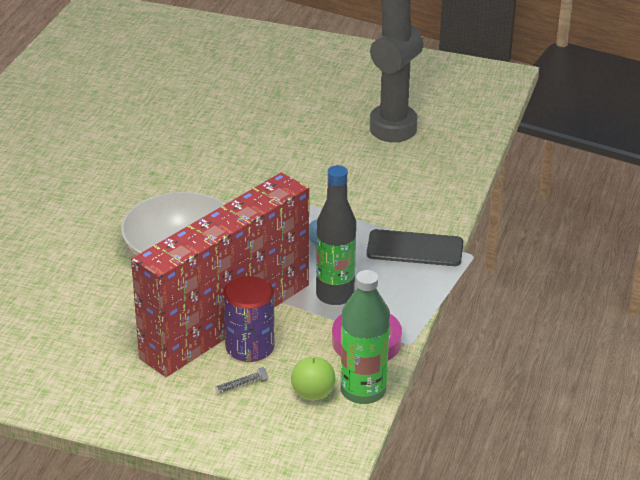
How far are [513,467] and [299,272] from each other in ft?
3.82

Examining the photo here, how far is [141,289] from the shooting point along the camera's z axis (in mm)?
2193

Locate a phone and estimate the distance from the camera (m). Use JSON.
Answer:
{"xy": [415, 247], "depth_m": 2.501}

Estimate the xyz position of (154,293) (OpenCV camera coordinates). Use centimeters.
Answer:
(-23.2, 7.5, 217.2)

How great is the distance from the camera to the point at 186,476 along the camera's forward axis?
2.12m

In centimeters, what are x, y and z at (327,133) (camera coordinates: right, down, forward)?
(1.4, -19.2, 278.6)

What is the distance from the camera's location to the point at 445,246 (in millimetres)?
2504

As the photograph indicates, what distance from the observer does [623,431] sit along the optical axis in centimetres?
346.6

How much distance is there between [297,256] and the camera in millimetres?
2374

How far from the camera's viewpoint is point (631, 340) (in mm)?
3717

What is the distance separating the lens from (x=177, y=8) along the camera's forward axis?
3.15m

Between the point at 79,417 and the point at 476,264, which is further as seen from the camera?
the point at 476,264

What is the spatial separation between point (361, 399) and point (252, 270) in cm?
25.9

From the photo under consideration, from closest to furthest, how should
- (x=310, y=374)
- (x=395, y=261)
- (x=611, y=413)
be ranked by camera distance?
(x=310, y=374) → (x=395, y=261) → (x=611, y=413)

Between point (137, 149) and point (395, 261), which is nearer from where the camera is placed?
point (395, 261)

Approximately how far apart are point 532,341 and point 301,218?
59.05 inches

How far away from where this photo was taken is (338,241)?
2.32 metres

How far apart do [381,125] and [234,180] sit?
11.35 inches
